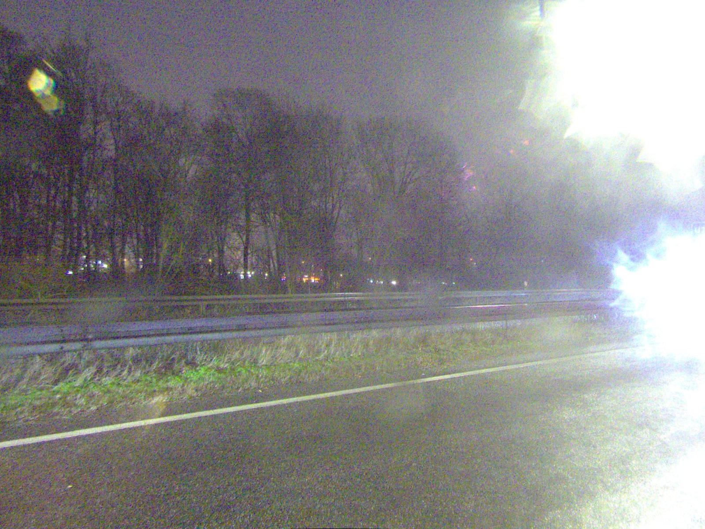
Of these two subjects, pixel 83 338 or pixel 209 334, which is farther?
pixel 209 334

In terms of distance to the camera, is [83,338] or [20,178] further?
[20,178]

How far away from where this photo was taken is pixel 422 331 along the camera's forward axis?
337 inches

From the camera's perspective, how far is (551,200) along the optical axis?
173ft

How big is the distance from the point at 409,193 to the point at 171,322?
18869 millimetres

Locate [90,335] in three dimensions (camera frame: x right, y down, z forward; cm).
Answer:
(-311, 80, 506)

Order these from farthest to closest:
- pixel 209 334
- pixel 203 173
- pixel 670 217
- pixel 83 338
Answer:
pixel 203 173, pixel 670 217, pixel 209 334, pixel 83 338

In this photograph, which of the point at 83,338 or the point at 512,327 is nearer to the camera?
the point at 83,338

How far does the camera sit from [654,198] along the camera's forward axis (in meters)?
15.2

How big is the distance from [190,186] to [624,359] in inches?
686

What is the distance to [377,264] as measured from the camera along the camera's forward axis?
960 inches

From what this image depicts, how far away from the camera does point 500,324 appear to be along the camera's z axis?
9605mm

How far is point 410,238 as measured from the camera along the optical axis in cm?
2577

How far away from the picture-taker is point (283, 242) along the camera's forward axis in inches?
1025

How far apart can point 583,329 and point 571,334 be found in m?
0.92

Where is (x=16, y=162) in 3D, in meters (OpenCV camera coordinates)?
(-18.93, -5.55, 23.98)

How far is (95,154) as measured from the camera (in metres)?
35.1

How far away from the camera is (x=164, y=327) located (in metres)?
5.52

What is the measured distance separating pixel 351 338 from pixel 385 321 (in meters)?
0.67

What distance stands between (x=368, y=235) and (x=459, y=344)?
1566 centimetres

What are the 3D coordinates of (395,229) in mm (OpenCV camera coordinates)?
(2286, -1837, 23585)

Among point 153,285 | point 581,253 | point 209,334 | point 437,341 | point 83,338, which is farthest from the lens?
point 581,253

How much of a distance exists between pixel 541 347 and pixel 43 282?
2067cm
